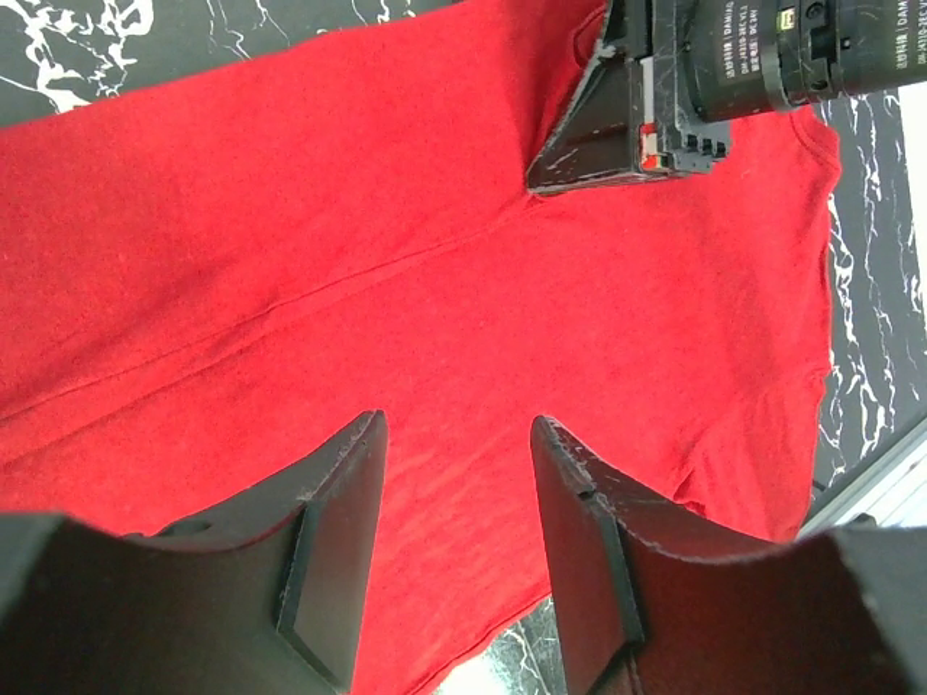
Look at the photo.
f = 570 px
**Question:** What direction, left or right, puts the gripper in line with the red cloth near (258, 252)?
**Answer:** Left

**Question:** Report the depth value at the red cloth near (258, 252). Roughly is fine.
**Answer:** 27 centimeters

